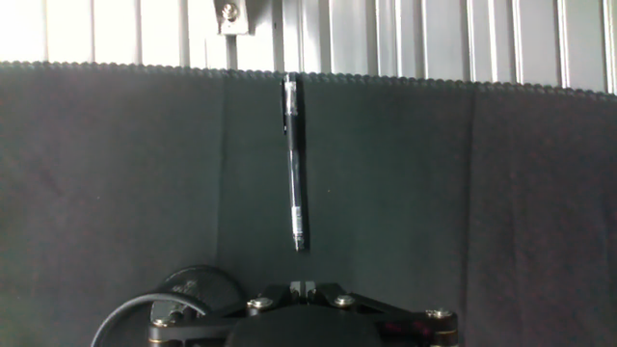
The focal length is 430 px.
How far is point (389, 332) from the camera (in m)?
0.116
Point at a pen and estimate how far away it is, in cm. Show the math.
Position in the image: (290, 120)
Edge pixels: (288, 74), (297, 250)
Apparent size = sqrt((297 - 288)^2 + (250 - 74)^2) = 176 px
Real size: about 14.7 cm
Distance from the camera = focal length * real size / apparent size = 430 * 14.7 / 176 = 35.9 cm
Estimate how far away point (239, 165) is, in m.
0.365
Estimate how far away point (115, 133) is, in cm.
36.6
